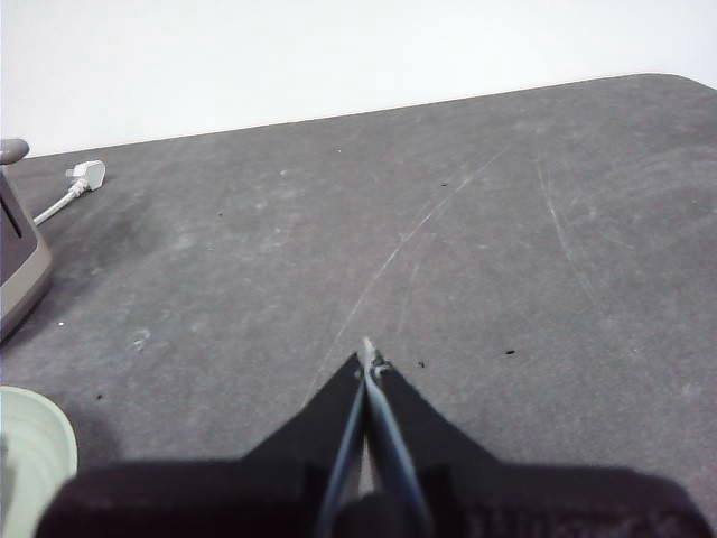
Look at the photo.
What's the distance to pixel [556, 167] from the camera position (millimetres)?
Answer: Around 508 millimetres
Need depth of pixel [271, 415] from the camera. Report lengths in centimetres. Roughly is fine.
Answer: Around 28 centimetres
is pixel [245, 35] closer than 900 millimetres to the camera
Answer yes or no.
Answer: Yes
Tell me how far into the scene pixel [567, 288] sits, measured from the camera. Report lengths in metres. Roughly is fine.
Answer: Around 0.34 metres
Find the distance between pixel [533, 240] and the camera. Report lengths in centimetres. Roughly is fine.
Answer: Around 40 centimetres
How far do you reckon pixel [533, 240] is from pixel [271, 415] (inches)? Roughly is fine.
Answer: Around 10 inches
